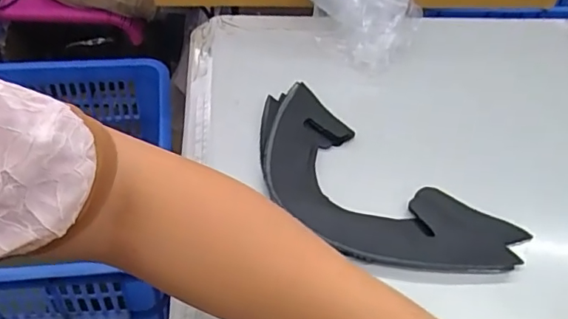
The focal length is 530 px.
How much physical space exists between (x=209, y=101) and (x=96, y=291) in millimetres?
265

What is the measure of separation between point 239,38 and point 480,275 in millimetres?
379

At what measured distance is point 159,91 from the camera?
2.769 ft

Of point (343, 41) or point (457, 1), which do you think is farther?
point (457, 1)

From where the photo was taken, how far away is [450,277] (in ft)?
1.410

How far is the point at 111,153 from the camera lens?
0.288 metres

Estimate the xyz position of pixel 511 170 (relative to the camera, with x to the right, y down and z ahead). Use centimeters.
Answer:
(22.6, 1.2, 54.9)

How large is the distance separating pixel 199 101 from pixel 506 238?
0.330 meters

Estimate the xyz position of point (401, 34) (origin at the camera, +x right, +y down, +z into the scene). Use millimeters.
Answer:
(134, -144, 624)

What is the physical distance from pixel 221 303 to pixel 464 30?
0.507 m

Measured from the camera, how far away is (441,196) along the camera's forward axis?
1.595 feet

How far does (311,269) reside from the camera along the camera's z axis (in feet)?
0.960

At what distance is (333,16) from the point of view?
626 millimetres

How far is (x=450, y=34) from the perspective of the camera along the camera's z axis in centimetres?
66.1

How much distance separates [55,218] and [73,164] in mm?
28

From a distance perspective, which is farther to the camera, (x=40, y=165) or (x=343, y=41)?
(x=343, y=41)

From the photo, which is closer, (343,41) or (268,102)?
(268,102)

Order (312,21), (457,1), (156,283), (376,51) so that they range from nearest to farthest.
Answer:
(156,283) → (376,51) → (312,21) → (457,1)

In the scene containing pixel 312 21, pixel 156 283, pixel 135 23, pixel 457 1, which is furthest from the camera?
pixel 135 23

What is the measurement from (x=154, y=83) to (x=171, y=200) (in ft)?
1.927

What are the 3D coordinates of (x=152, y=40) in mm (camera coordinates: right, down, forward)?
(-288, -260, 1145)

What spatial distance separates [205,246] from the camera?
290mm

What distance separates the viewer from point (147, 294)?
2.040ft
